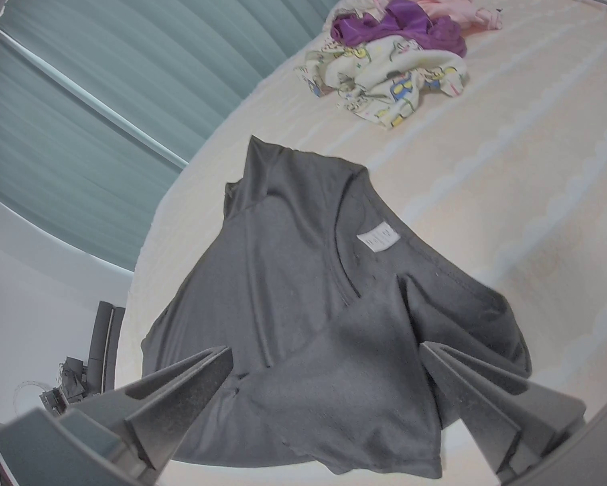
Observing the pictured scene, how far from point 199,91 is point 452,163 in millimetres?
1583

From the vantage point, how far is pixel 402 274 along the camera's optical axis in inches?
5.56

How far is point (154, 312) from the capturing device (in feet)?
1.572

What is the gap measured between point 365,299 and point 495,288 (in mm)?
91

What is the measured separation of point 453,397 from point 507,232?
11.7cm

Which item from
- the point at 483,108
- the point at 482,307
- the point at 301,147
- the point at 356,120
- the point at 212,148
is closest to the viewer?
the point at 482,307

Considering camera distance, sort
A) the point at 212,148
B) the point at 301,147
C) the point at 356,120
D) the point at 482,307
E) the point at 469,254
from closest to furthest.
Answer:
1. the point at 482,307
2. the point at 469,254
3. the point at 356,120
4. the point at 301,147
5. the point at 212,148

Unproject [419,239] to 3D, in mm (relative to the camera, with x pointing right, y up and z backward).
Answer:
(89, 3, -145)

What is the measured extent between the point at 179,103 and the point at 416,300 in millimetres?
1681

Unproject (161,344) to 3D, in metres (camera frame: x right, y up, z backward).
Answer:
(-0.289, -0.201, -0.348)

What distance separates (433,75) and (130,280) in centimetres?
292.6

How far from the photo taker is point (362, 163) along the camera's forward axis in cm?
21.6

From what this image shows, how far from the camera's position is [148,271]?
0.709 meters

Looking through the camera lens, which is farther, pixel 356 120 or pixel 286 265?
pixel 356 120

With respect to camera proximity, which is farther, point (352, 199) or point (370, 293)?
point (352, 199)

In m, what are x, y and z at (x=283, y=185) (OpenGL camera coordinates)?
(-0.027, 0.075, -0.267)

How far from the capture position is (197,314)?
1.001 feet

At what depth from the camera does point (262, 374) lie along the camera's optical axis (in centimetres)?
17.6

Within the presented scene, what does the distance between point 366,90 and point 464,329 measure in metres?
0.310

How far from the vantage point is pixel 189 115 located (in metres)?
1.215

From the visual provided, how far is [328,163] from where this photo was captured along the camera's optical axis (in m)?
0.231

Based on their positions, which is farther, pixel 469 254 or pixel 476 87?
pixel 476 87

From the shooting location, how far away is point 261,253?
0.826 feet
